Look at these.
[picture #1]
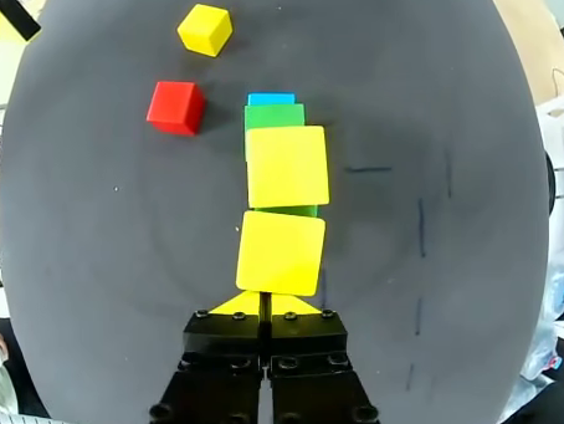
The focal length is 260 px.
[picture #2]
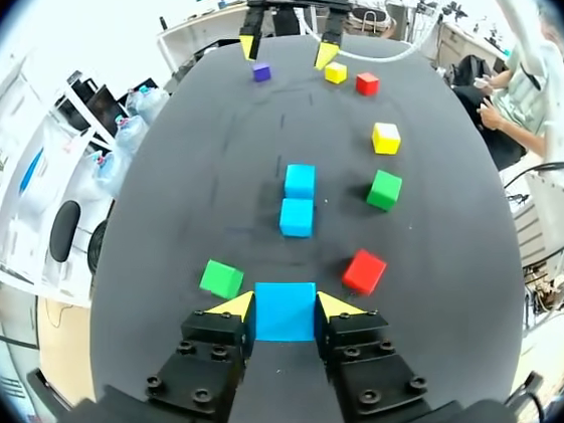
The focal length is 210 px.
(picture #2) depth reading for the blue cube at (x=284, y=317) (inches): 3.8
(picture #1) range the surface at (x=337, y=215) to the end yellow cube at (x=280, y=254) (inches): 3.9
